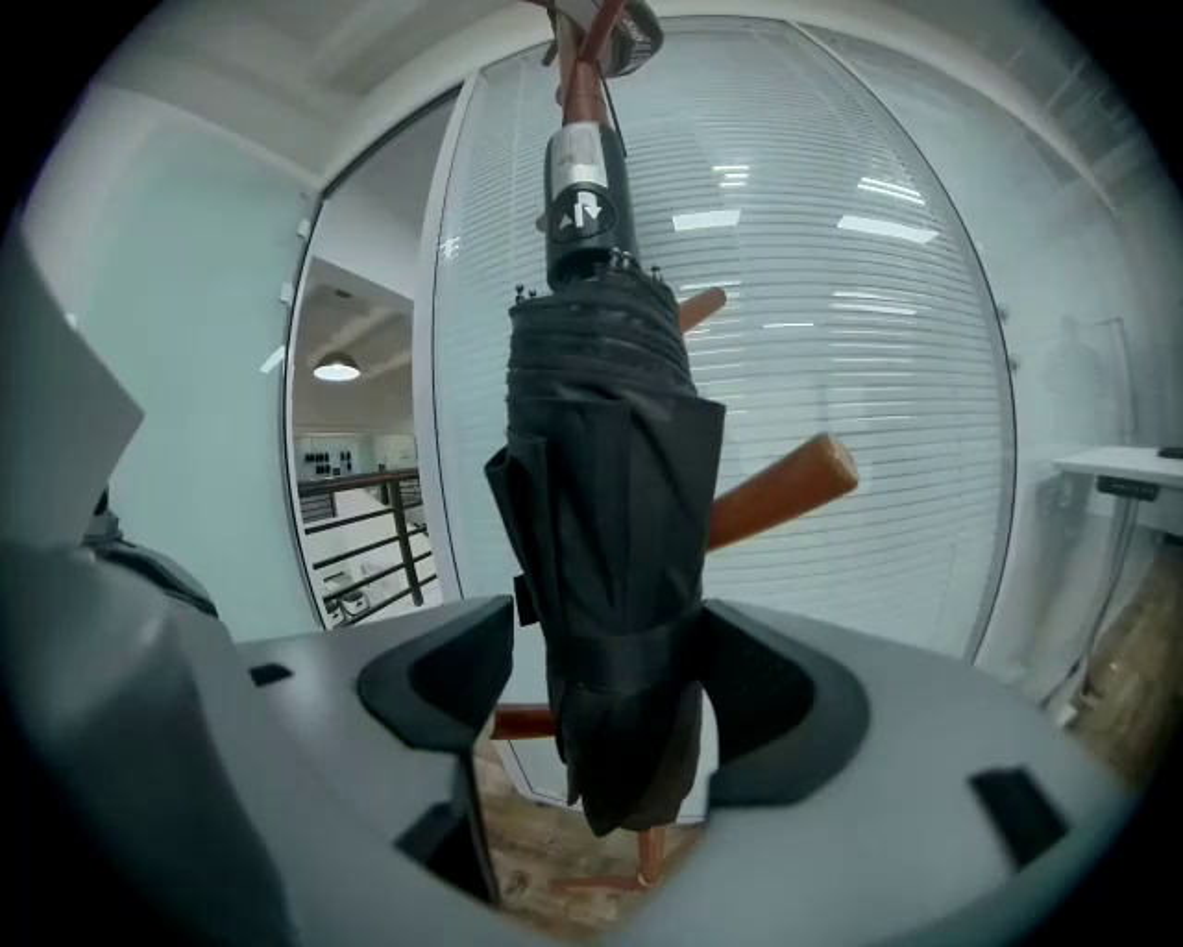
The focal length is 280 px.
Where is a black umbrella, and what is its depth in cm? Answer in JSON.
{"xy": [601, 481], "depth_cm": 7.1}
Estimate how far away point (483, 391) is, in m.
0.431
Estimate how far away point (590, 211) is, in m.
0.087
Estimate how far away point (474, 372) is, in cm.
43.3
